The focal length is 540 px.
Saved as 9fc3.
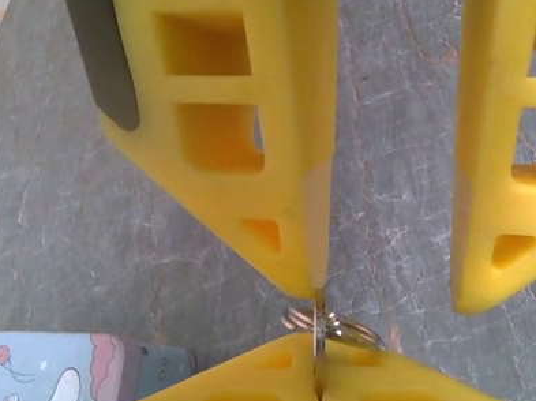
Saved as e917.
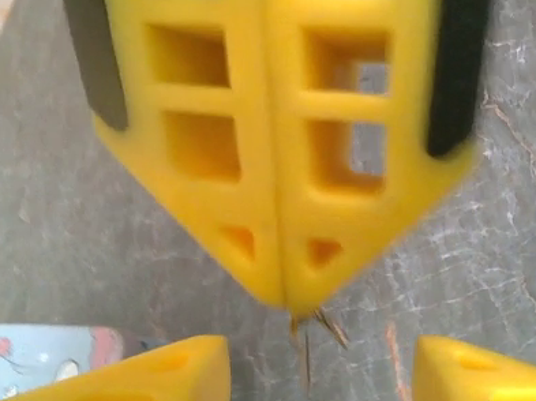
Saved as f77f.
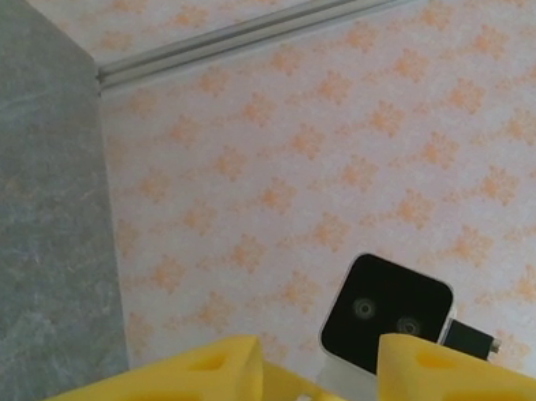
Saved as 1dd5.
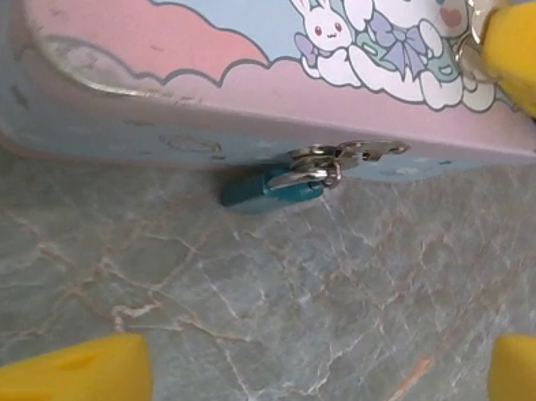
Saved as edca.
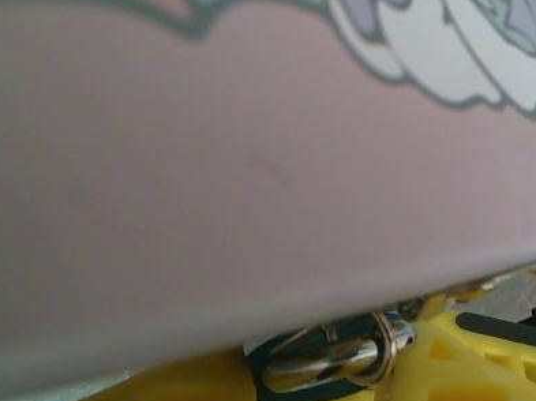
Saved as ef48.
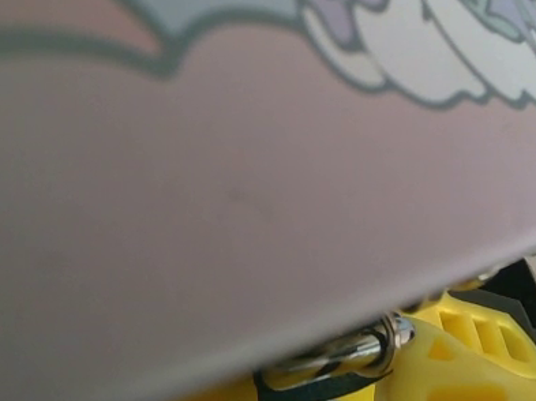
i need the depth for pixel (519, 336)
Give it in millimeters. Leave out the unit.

149

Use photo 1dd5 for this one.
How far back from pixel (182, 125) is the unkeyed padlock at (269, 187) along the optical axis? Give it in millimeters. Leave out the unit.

45

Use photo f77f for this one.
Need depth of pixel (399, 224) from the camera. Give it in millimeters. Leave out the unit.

745

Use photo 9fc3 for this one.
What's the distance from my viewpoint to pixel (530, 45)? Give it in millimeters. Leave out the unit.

55

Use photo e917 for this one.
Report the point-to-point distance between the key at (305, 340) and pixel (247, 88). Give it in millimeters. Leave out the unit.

298

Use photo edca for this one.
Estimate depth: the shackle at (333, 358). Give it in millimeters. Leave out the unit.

75

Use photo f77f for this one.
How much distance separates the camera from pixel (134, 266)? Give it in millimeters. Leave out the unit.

826

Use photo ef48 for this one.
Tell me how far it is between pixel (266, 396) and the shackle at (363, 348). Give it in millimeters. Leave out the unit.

15

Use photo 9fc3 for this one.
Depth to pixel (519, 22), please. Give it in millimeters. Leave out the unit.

54

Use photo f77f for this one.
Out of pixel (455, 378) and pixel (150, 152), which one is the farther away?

pixel (150, 152)

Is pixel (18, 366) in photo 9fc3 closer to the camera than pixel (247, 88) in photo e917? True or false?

false

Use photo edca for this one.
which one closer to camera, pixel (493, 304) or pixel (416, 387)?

pixel (416, 387)

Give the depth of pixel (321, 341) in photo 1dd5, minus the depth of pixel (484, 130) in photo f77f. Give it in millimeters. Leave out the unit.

-542

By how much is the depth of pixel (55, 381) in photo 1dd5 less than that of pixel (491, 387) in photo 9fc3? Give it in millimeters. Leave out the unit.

206

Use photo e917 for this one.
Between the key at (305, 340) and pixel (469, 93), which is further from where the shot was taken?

key at (305, 340)

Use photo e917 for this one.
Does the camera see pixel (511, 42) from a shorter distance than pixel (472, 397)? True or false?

false

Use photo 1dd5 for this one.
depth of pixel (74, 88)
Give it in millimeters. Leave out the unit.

92

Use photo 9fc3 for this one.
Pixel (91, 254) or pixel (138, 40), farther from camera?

pixel (91, 254)

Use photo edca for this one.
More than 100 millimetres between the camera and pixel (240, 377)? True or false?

false

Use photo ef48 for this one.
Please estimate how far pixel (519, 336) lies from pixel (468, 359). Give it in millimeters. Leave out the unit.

83

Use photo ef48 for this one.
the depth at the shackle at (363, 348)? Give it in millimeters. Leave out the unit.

78

